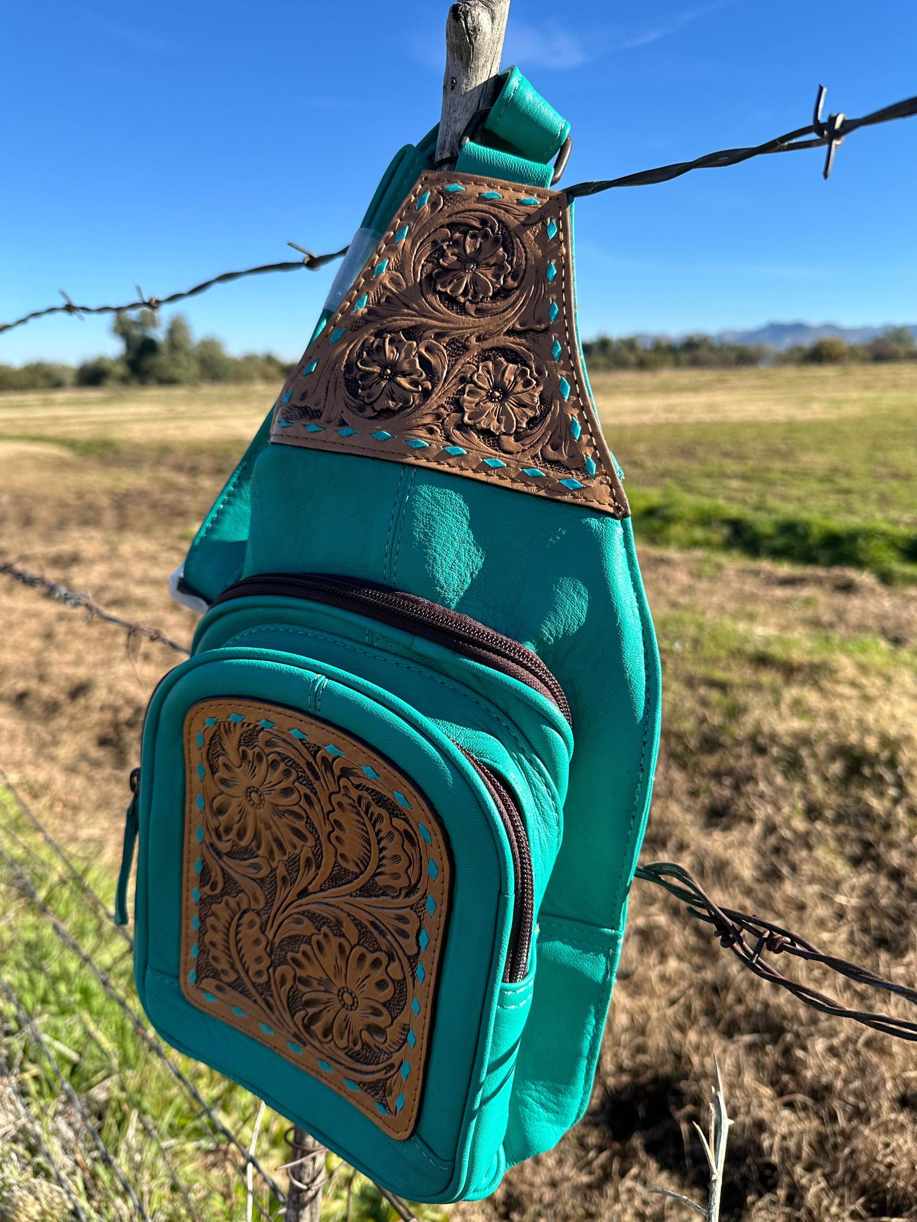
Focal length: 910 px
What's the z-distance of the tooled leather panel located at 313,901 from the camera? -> 27.5 centimeters
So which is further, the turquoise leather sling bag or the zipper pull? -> The zipper pull
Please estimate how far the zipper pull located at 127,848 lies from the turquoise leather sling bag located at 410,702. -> 13.8 centimeters
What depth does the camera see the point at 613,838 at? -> 28.0 centimeters
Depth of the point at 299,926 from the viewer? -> 28.0 centimeters
